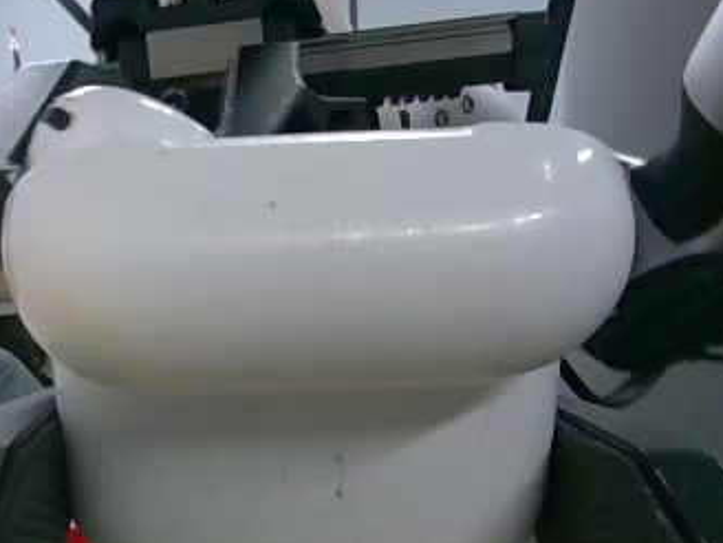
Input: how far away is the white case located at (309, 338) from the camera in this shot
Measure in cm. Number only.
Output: 7
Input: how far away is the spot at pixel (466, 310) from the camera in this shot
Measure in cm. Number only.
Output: 7
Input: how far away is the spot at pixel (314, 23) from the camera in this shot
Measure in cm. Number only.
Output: 17
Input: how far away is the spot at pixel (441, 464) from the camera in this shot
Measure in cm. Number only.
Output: 8
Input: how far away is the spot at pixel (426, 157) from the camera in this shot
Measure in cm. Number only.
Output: 8
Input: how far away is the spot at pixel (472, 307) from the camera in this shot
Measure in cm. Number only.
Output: 7
